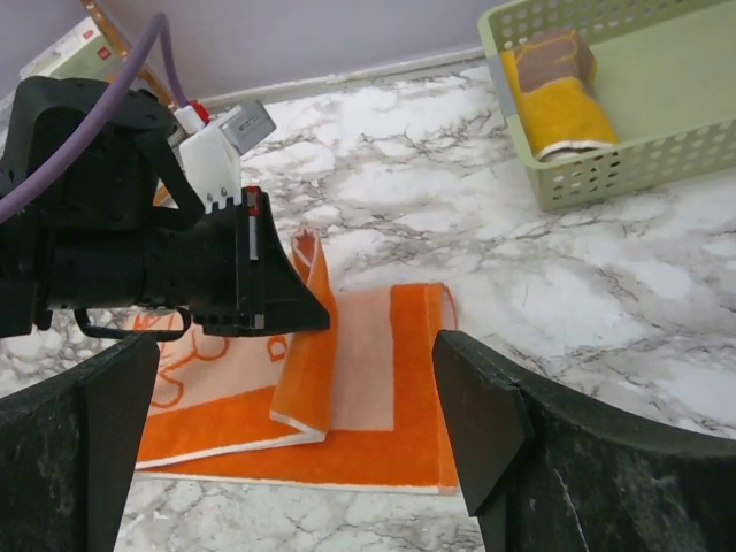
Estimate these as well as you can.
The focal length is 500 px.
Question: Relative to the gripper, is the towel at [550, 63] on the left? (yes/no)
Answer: No.

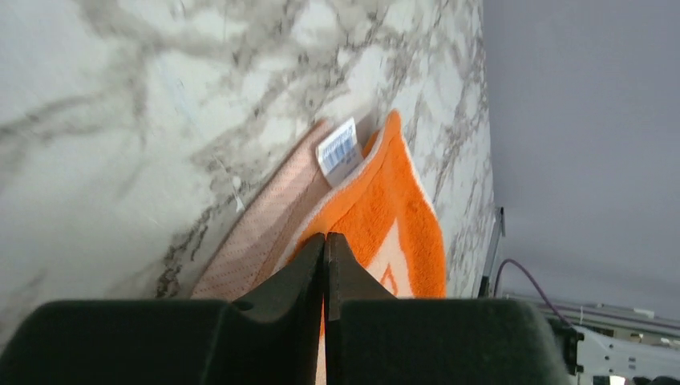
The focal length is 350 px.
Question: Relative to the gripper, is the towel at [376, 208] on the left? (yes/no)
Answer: No.

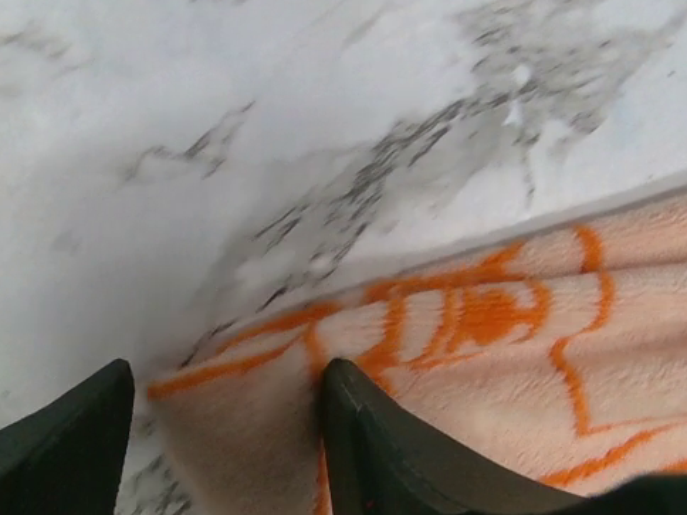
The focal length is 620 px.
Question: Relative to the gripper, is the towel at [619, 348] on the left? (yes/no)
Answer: No.

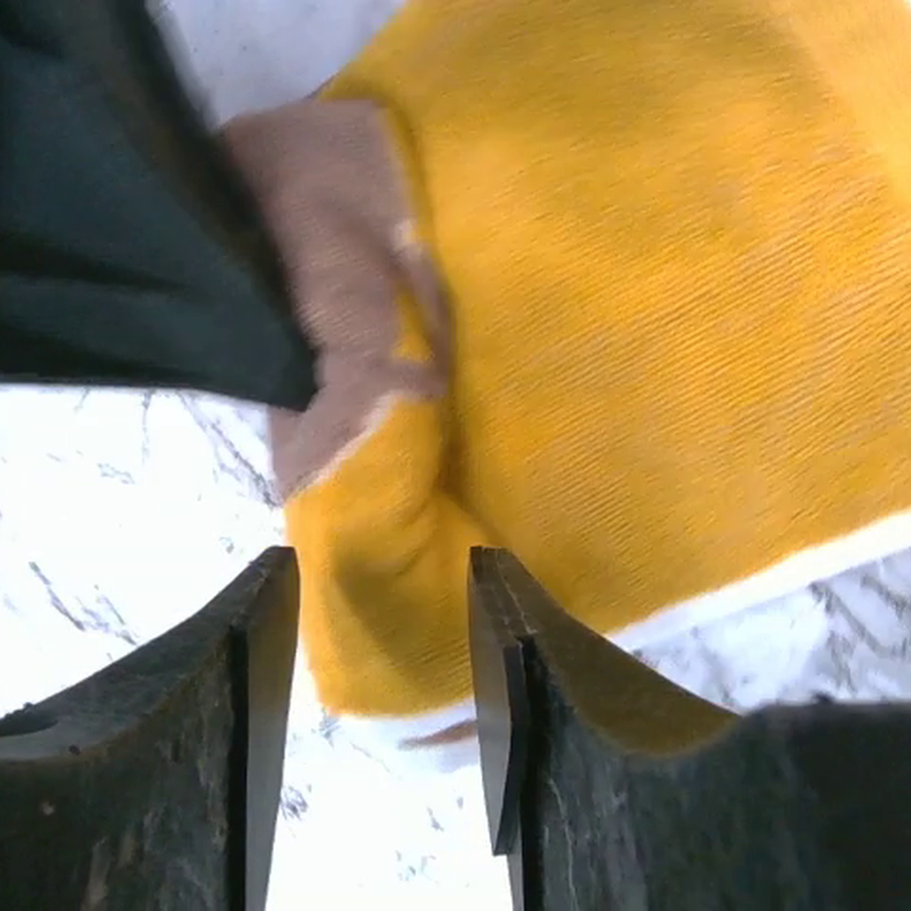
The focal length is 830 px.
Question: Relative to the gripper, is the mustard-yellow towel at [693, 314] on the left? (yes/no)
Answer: No.

